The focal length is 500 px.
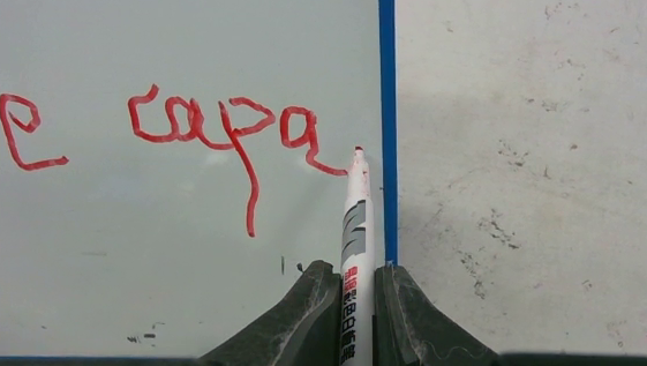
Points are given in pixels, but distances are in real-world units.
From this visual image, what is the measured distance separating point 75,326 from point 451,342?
0.25 m

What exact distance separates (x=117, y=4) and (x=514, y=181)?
0.25m

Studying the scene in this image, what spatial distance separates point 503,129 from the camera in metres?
0.34

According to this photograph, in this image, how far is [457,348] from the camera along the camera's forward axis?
0.08 m

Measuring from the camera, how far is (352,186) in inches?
6.82

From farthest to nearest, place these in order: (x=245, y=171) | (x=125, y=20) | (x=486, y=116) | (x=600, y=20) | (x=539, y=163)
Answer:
1. (x=600, y=20)
2. (x=486, y=116)
3. (x=539, y=163)
4. (x=245, y=171)
5. (x=125, y=20)

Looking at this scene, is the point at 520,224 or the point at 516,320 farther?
the point at 520,224

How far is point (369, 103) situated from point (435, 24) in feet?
0.73

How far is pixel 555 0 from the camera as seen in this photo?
1.260ft

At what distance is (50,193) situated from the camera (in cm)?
24.1

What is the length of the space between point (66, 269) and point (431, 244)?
0.664ft

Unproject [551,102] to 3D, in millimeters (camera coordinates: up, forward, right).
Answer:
(57, 343, 161)

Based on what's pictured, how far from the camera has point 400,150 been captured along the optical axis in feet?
1.12

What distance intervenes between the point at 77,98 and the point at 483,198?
9.15 inches

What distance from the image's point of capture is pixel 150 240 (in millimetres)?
245

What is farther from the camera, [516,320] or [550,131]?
[550,131]

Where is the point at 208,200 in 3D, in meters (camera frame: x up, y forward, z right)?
(-0.008, 0.231, -0.051)

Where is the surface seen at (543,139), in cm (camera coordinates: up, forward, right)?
(3.0, 33.1, 15.0)

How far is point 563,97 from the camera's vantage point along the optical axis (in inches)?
13.52

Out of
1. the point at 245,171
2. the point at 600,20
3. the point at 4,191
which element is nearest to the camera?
the point at 245,171

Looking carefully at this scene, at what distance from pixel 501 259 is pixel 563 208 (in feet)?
0.18

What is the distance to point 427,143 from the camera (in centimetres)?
34.1

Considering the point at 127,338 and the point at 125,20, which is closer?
the point at 125,20
